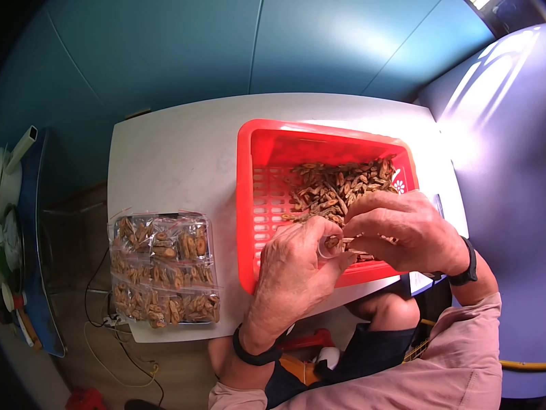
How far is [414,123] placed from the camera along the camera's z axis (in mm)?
498

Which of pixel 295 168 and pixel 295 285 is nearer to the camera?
pixel 295 285

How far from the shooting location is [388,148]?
314mm

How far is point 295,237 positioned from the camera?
0.191 m

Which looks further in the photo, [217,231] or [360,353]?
[360,353]

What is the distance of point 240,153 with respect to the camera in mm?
256

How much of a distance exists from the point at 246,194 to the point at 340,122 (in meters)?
0.332

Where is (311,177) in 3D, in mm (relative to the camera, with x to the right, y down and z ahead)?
(71, -50, 380)

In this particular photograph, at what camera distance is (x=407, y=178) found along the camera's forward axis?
0.306 meters

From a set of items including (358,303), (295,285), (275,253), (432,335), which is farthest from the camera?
(358,303)

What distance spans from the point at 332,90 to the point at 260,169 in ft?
1.234

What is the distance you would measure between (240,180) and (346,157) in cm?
19.6

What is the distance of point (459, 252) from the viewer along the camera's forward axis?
6.07 inches

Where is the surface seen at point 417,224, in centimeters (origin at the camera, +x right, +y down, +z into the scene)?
(11.5, 1.6, 13.8)

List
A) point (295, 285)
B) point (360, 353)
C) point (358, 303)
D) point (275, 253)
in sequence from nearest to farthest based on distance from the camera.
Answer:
point (295, 285) < point (275, 253) < point (360, 353) < point (358, 303)

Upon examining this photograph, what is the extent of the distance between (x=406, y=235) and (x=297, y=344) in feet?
2.463

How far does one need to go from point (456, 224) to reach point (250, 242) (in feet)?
2.106

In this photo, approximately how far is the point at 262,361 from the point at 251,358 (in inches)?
0.62

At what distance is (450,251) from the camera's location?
0.488 ft

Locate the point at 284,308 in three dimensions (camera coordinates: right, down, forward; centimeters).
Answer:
(0.9, 9.4, 17.5)

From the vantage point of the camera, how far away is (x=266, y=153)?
0.331 m

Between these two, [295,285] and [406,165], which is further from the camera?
[406,165]

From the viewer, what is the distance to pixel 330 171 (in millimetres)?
383
